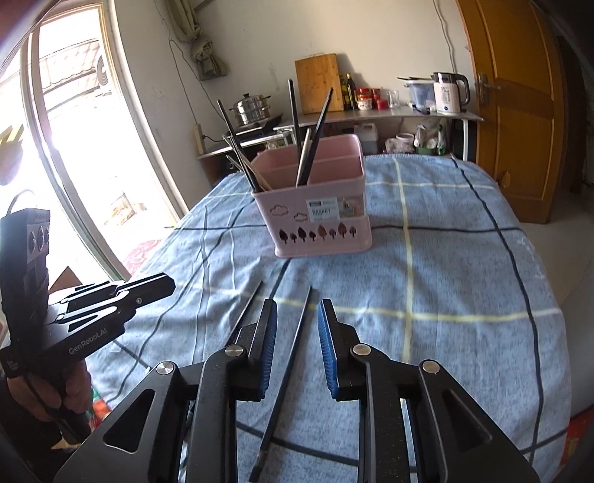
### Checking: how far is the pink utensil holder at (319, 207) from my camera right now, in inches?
11.2 inches.

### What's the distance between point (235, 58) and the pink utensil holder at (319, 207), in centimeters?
185.8 centimeters.

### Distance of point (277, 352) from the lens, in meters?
0.228 meters.

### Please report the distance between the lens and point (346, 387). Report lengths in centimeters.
6.6 centimeters.

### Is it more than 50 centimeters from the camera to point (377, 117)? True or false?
True.

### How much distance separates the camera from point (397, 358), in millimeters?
186 millimeters.

